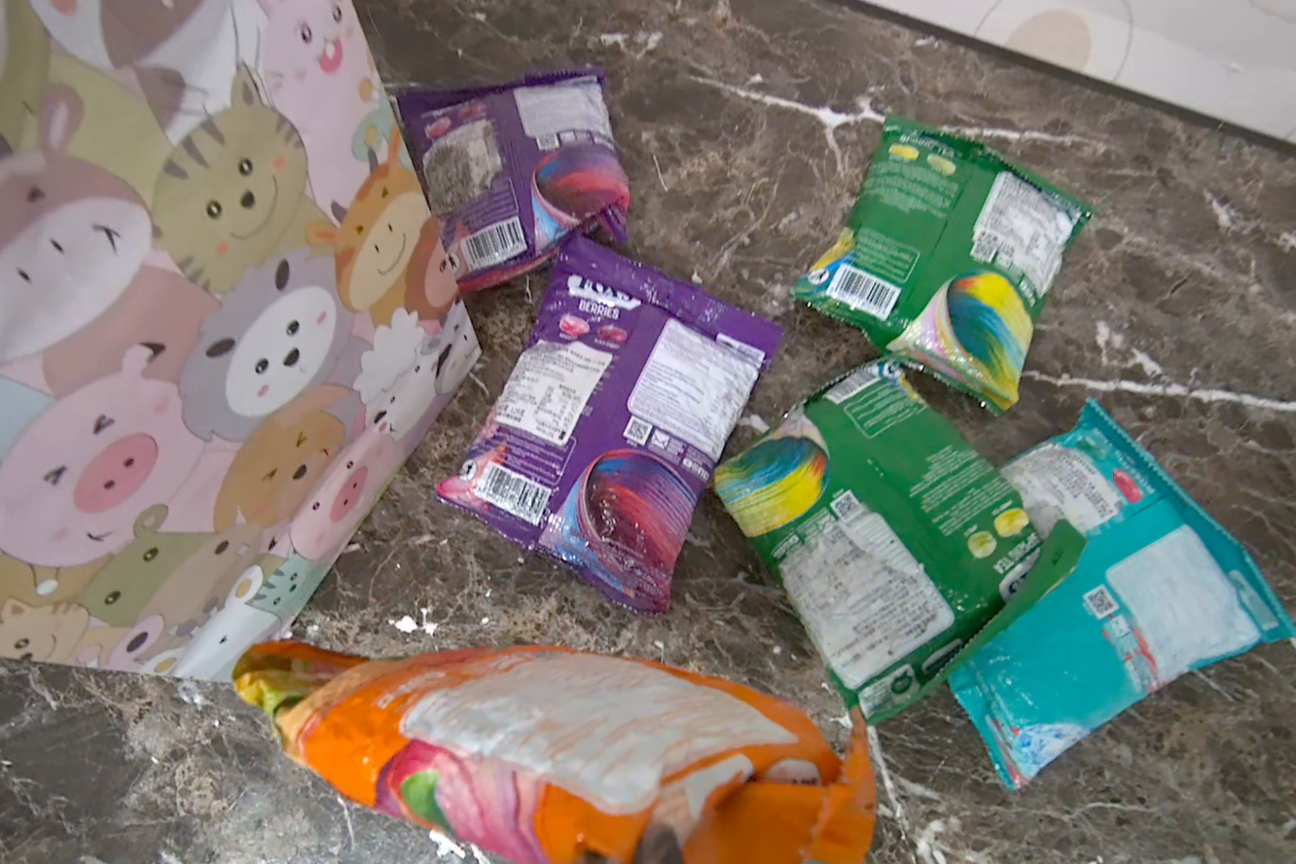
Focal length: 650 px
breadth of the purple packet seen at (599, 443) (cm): 11.7
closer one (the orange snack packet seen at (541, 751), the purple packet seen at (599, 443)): orange snack packet
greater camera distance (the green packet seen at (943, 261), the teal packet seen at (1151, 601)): green packet
